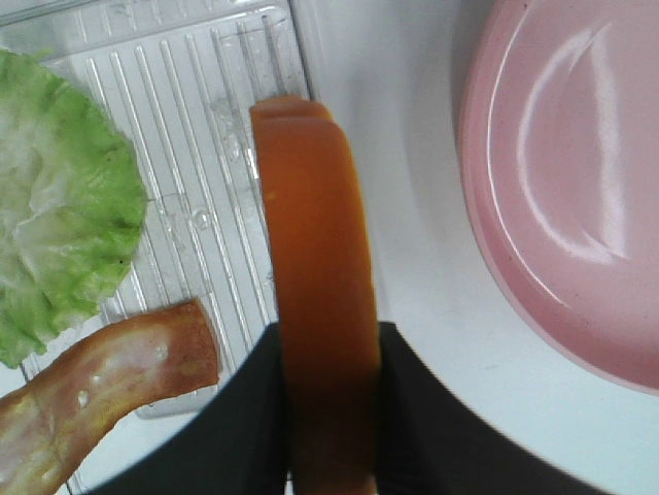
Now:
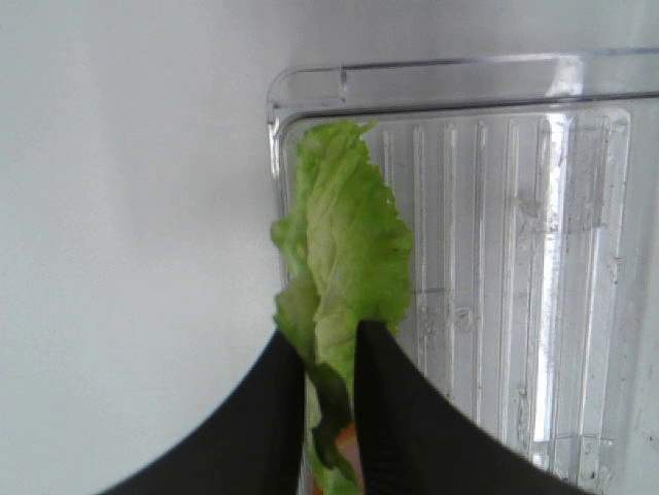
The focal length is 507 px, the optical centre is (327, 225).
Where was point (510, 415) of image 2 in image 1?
[266, 299]
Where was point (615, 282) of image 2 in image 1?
hidden
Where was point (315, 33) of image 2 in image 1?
out of view
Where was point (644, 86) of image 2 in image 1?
out of view
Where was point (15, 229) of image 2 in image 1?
out of view
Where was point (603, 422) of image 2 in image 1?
hidden
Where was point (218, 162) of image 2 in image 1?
out of view
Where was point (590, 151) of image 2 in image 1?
[263, 50]
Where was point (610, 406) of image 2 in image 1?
hidden
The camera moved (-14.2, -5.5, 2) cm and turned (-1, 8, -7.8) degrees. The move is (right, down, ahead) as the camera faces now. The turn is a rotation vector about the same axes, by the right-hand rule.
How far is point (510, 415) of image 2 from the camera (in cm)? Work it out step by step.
Same point in image 1: (266, 299)
Lens distortion: small
With the camera's turn undone = (266, 299) rotated by (1, -8, 7.8) degrees = (184, 278)
Disparity in x = 184 - 510 = -326 px
Pixels from centre = 184 - 327 = -143 px
Depth = (focal length * move right - pixels from centre * move ahead) / disparity = (507 * (-14.2) - (-143) * 2) / (-326) = (-7199.4 - (-286)) / (-326) = -6913.4 / (-326) = 21.2 cm
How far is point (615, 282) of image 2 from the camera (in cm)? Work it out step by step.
Same point in image 1: hidden, so can't triangulate
Depth by eye: about 20.1 cm
